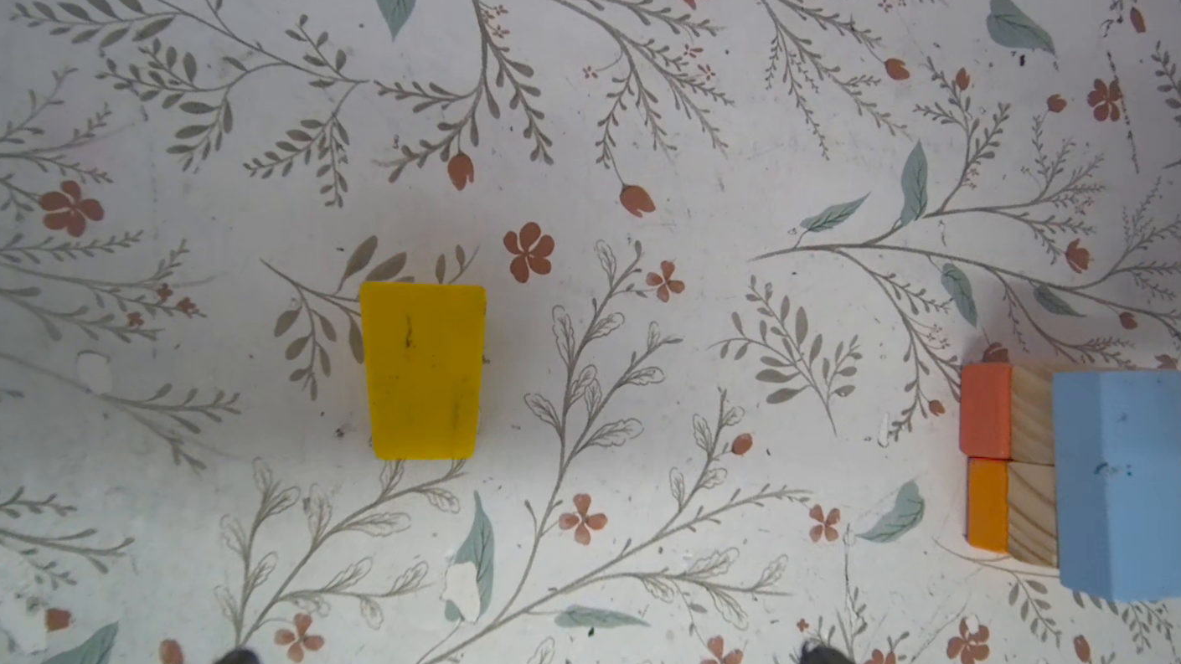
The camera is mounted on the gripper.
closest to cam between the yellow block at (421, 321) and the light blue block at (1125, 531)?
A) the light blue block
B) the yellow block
B)
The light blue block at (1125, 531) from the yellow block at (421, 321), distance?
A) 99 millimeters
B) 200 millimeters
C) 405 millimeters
B)
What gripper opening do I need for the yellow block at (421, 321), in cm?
2.9 centimeters
